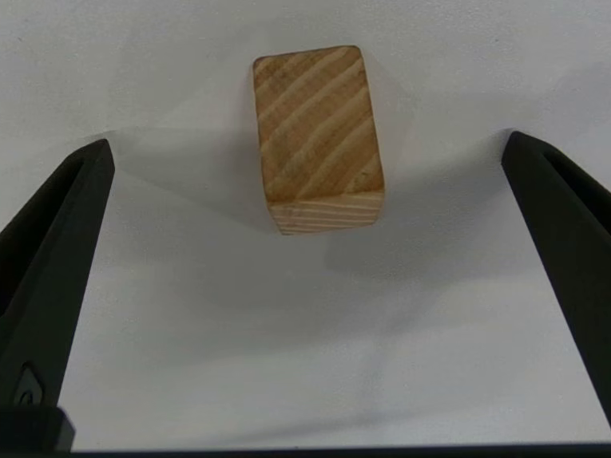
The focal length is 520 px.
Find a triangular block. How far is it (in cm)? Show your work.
Location: (318, 138)
Endpoints: (258, 149), (376, 132)
Span in pixels = √((376 - 258)² + (149 - 132)²) = 119 px
Physical span ≈ 2.5 cm
Depth = focal length · physical span / span in pixels = 520 · 2.5 / 119 = 10.9 cm
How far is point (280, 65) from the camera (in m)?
0.115
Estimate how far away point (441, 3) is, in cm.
11.1
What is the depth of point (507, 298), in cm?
14.8
